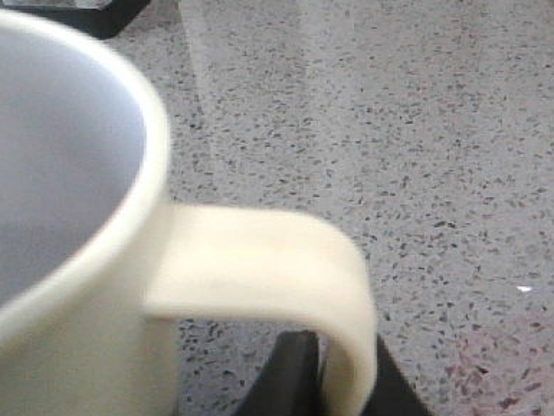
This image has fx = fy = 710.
Input: Please identify which of the point at (13, 128) and the point at (135, 170) is nearest the camera.
(1) the point at (135, 170) (2) the point at (13, 128)
Output: 1
Input: Seen from the camera, which is farther off, the point at (9, 229) or the point at (284, 369)?
(1) the point at (284, 369) (2) the point at (9, 229)
Output: 2
Input: How far does the camera sit from the point at (324, 370)?
(1) 9.1 cm (2) 5.0 cm
Output: 1
Input: Please compute the straight-line distance between the point at (324, 370) and the point at (284, 369).
Output: 1.0 cm
Input: quick check: the point at (370, 91) or the point at (218, 353) closer to cam?
(1) the point at (218, 353) (2) the point at (370, 91)
Output: 1
